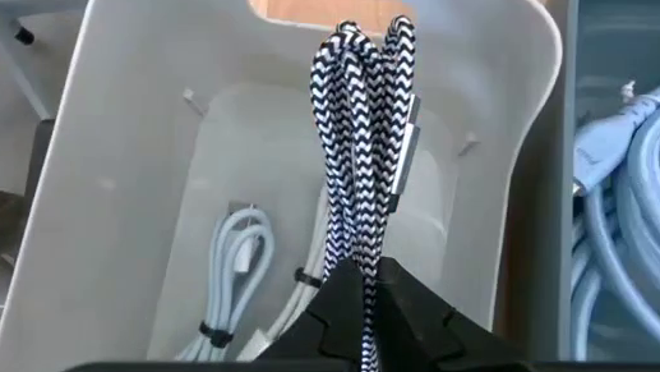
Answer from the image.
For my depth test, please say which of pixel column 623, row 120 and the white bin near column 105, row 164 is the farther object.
Pixel column 623, row 120

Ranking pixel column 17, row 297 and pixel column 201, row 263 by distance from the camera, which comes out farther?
Pixel column 201, row 263

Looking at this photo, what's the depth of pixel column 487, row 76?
Approx. 0.146m

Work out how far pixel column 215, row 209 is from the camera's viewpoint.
Approx. 0.184m

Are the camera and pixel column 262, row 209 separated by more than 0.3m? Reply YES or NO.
NO

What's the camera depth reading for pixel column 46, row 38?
Approx. 1.127m

